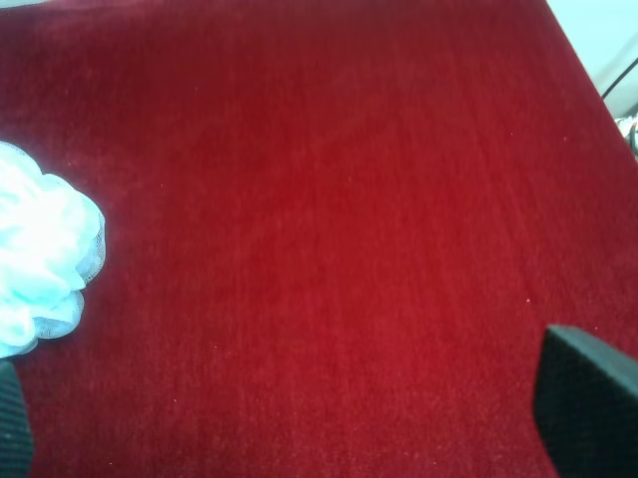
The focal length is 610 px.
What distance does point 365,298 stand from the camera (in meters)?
0.404

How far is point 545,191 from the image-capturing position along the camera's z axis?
45.3 cm

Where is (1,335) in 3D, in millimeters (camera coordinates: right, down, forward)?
(-171, 44, 327)

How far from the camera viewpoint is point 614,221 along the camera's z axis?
0.438 metres

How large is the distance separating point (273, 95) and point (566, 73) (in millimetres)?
248

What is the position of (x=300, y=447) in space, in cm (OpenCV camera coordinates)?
(-1.4, 11.2, 35.0)

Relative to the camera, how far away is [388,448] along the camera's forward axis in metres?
0.350

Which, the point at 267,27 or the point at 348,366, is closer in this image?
the point at 348,366

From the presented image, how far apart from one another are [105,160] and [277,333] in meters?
0.203

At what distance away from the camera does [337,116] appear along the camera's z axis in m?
0.498

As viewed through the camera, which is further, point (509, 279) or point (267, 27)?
point (267, 27)

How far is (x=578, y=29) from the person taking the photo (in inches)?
28.73

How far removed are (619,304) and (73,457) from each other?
0.348 metres

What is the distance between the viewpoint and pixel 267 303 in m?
0.402

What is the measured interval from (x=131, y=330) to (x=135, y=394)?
4.4cm

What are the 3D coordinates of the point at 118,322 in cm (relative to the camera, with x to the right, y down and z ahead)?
(-13.3, 4.5, 39.6)

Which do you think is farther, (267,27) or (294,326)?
(267,27)

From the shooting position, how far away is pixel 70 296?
0.362m

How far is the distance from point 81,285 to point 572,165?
14.07 inches

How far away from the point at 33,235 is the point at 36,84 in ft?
0.789

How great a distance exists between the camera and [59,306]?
35.5cm
